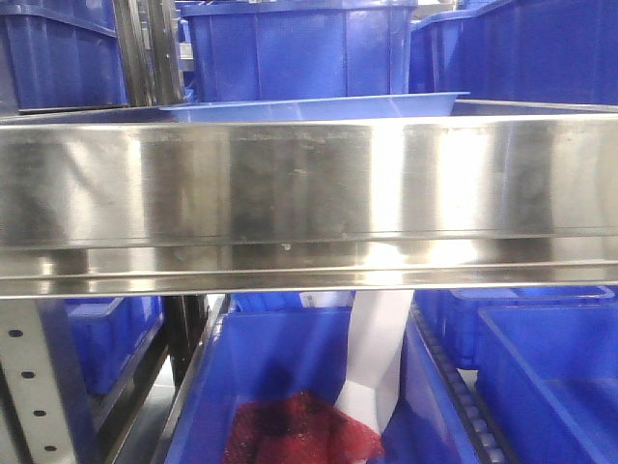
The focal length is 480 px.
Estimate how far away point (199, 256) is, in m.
0.305
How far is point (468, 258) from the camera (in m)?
0.312
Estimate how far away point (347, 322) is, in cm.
88.2
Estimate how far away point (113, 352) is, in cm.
93.8
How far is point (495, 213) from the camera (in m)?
0.273
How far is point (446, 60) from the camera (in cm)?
86.3
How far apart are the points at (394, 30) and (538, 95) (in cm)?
23.3
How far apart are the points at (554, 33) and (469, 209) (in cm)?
45.0
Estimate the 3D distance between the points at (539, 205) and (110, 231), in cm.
24.4
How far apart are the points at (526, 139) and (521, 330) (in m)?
0.755
